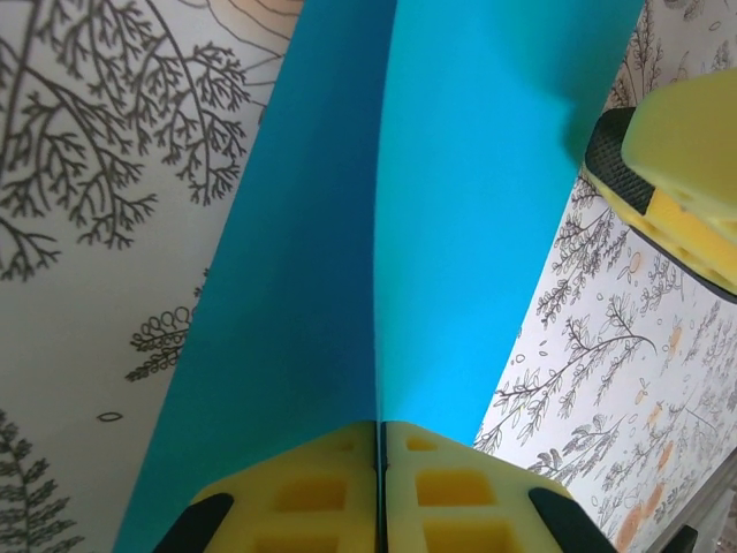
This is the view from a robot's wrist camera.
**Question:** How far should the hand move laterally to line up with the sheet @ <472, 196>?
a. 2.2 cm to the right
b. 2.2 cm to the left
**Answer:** a

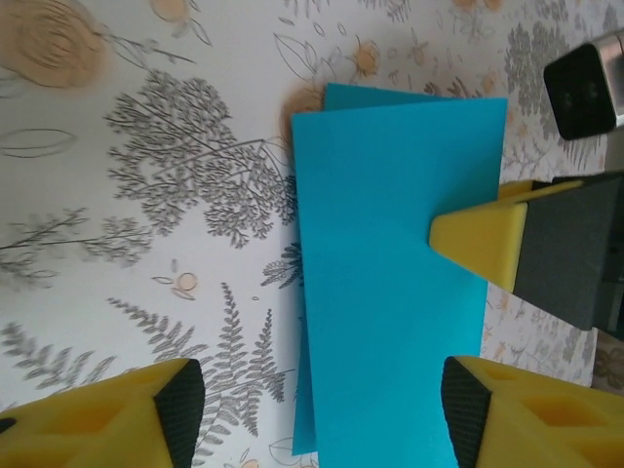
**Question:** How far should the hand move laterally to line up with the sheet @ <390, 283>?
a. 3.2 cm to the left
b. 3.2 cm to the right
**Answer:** b

